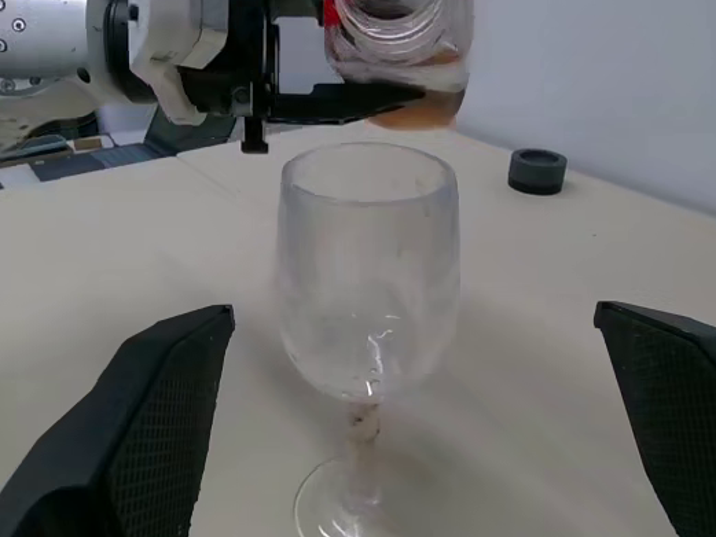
Q: Judging by depth only, is the drink @ x=423, y=106 nearer to the viewer than the point at x=46, y=440?
A: Nope.
Q: Judging by depth only, is the point at x=293, y=316 nearer to the viewer than the point at x=276, y=99?
A: Yep.
Q: Judging by depth only, is the point at x=664, y=319 nearer to the viewer than the point at x=393, y=120?
A: Yep.
Q: From where this photo was taken, how far away is the point at x=182, y=113? In cm, please. Round it. Write numbers in words.
A: Twenty-three centimetres.
Q: how far is it the drink @ x=423, y=106 to the point at x=43, y=84
In cm, please. Round it. Write numbers in words.
A: Sixteen centimetres.
Q: Compute the depth of the point at x=43, y=84 in camera coordinates. In cm, please. Round it. Write numbers in words.
A: Twenty-three centimetres.
Q: Could you tell me how far apart the point at x=46, y=440 and the point at x=393, y=120 really are? In cm, please. Round it. Write numbers in words.
A: Nineteen centimetres.
